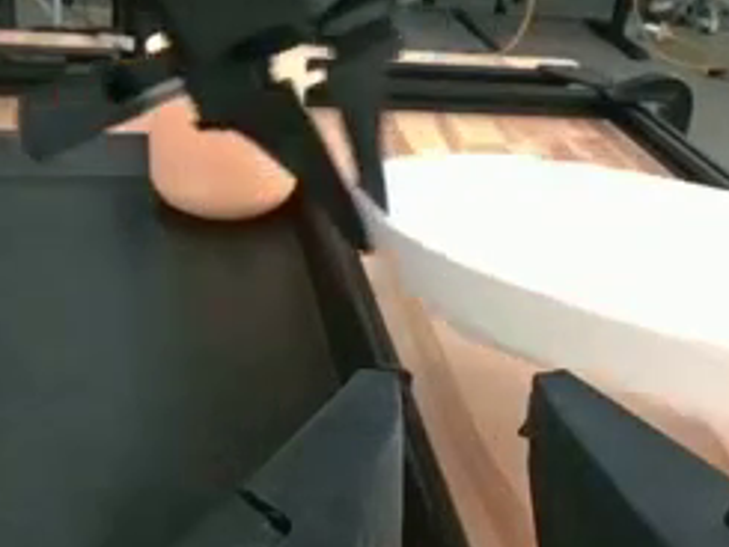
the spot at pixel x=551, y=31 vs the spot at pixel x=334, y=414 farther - the spot at pixel x=551, y=31
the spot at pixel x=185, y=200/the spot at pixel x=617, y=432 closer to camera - the spot at pixel x=617, y=432
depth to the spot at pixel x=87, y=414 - 371 millimetres
